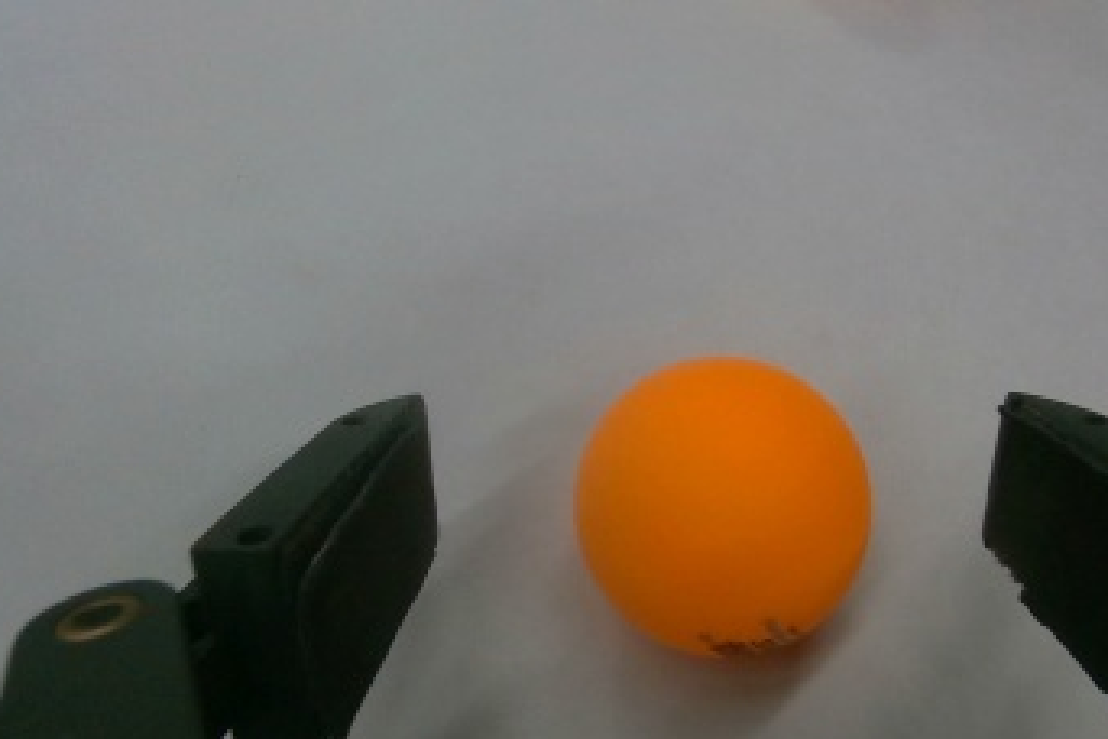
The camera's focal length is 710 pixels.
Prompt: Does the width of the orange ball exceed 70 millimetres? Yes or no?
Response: no

